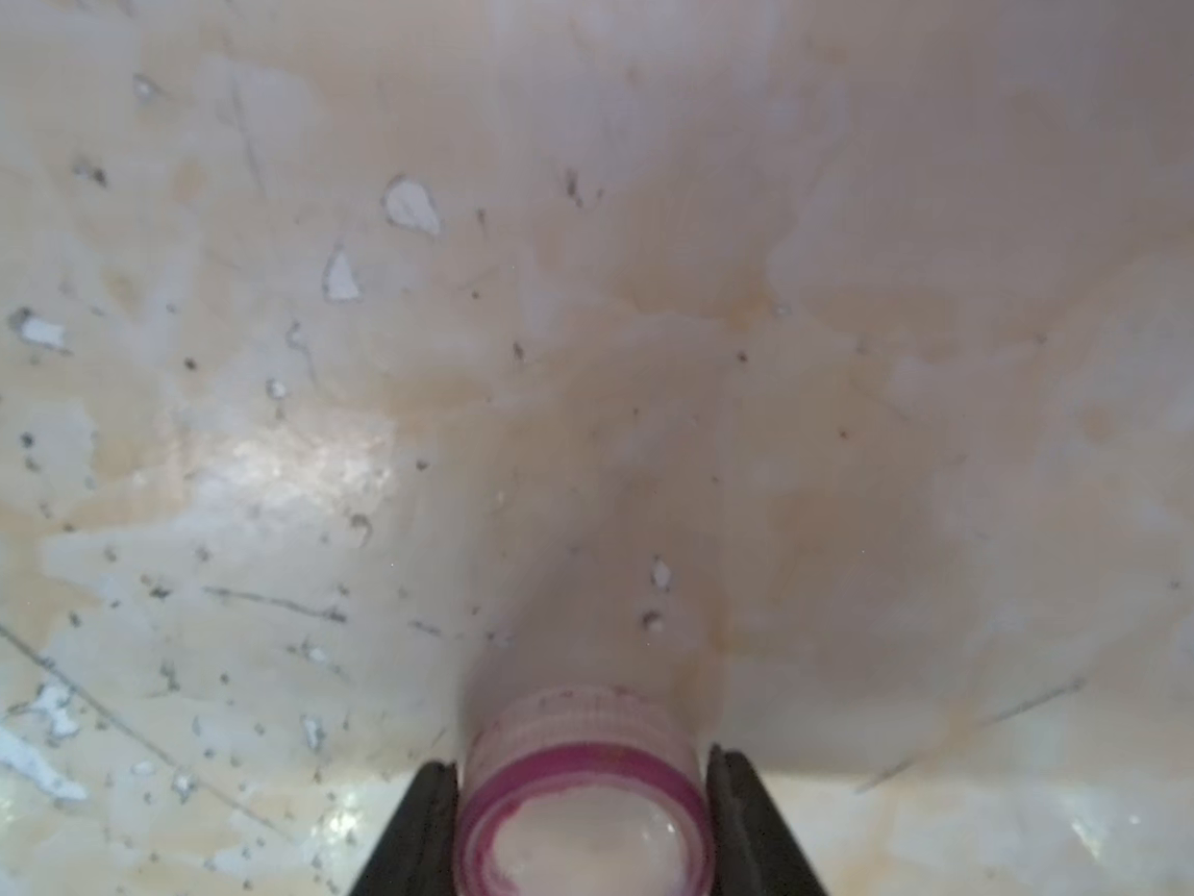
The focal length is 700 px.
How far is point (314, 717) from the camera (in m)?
0.099
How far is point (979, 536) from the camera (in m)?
0.088
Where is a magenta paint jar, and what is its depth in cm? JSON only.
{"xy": [581, 854], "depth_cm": 8.7}
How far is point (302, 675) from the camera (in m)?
0.097
